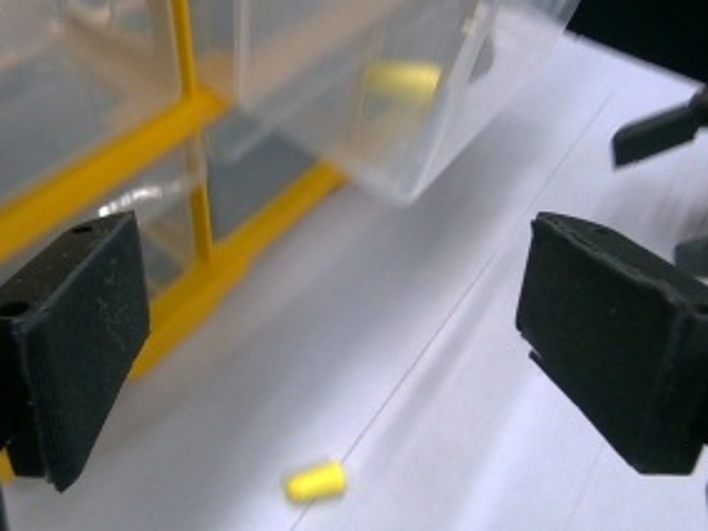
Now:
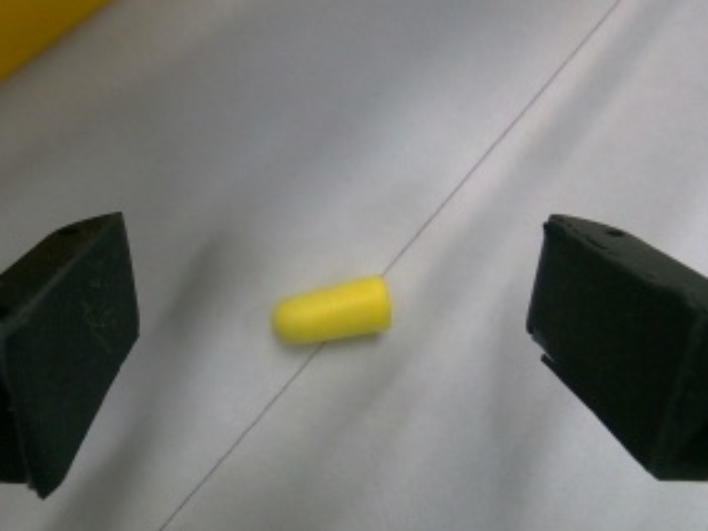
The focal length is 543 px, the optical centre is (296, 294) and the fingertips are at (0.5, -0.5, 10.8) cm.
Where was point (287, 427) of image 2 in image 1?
out of view
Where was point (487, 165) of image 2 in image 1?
[394, 398]
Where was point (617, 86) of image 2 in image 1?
[464, 347]
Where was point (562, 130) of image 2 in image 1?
[434, 375]
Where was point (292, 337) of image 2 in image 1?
[296, 497]
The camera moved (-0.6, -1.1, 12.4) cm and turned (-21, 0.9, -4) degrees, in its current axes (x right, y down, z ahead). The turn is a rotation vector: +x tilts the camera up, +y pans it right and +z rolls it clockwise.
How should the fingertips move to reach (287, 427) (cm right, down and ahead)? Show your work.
Same point in image 1: out of view, so can't triangulate
Depth by eye ≈ 11.6 cm
Right of the camera = (x − centre x) × depth / focal length = (287 − 296) × 11.6 / 543 = -0.2 cm
Down from the camera = (y − centre y) × depth / focal length = (427 − 294) × 11.6 / 543 = 2.8 cm
Offset = (right, down, depth) − fingertips = (-0.2, 2.8, 11.6) − (0.5, -0.5, 10.8) = (-0.7, 3.3, 0.8) cm
Is that point where the fingertips would close? no
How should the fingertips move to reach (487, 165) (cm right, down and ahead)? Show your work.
Same point in image 1: (394, 398)
Lens distortion: small
With the camera's turn undone = (394, 398) rotated by (21, -0.9, 4) degrees = (384, 203)
Parallax in x = 384 − 487 = -103 px
Pixels from centre = 384 − 296 = 88 px
Depth = (focal length × move right − pixels from centre × move ahead) / parallax = (543 × (-0.6) − 88 × 12.4) / (-103) = (-325.8 − 1091.2) / (-103) = -1417 / (-103) = 13.8 cm
Right of the camera = (x − centre x) × depth / focal length = (487 − 296) × 13.8 / 543 = 4.9 cm
Down from the camera = (y − centre y) × depth / focal length = (165 − 294) × 13.8 / 543 = -3.3 cm
Offset = (right, down, depth) − fingertips = (4.9, -3.3, 13.8) − (0.5, -0.5, 10.8) = (4.4, -2.8, 3.0) cm
Is that point where the fingertips would close? no
